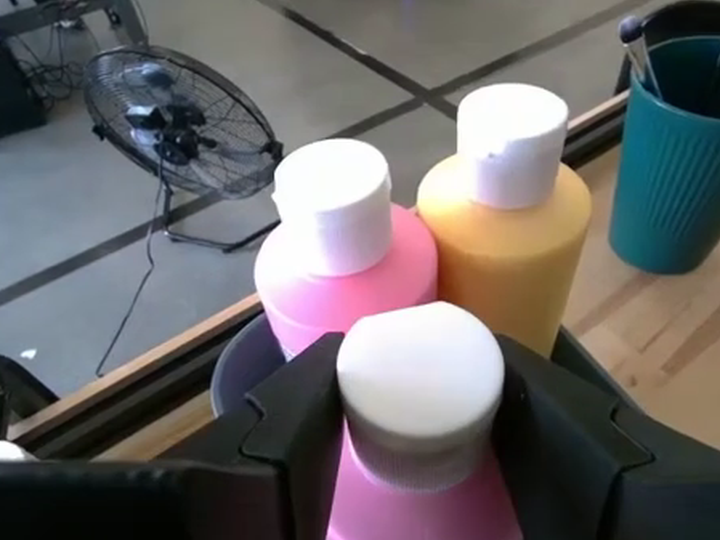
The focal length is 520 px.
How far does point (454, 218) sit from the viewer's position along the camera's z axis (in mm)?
142

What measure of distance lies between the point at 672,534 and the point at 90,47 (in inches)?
123.78

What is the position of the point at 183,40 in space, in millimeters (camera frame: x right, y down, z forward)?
(-935, -1215, 2768)

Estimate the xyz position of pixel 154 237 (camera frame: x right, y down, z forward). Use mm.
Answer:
(-659, -102, 1675)

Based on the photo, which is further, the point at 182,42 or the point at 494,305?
the point at 182,42

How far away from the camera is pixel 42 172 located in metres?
2.020

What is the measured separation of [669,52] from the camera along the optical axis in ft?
0.846

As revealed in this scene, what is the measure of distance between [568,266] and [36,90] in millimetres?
2824

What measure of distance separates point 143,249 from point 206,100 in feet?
1.862

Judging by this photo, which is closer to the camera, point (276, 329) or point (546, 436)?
point (546, 436)

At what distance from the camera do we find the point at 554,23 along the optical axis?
248.1 cm

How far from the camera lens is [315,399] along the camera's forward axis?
0.076 meters

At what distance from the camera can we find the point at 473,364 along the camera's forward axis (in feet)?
0.262

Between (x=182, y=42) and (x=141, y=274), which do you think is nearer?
(x=141, y=274)

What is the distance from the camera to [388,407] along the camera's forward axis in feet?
0.253

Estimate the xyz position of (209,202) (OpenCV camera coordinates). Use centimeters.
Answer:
(-51.1, -22.7, 177.0)

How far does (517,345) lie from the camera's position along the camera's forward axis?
98mm

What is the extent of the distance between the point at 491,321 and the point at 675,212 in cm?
16.3

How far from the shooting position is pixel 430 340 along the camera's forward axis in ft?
0.276

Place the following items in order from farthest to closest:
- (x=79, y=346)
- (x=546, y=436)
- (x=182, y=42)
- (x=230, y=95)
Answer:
(x=182, y=42), (x=79, y=346), (x=230, y=95), (x=546, y=436)

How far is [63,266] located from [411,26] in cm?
195.2

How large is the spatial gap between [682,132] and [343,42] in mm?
2574

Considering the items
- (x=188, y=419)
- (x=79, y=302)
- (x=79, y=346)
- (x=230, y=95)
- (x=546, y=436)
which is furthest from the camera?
(x=79, y=302)
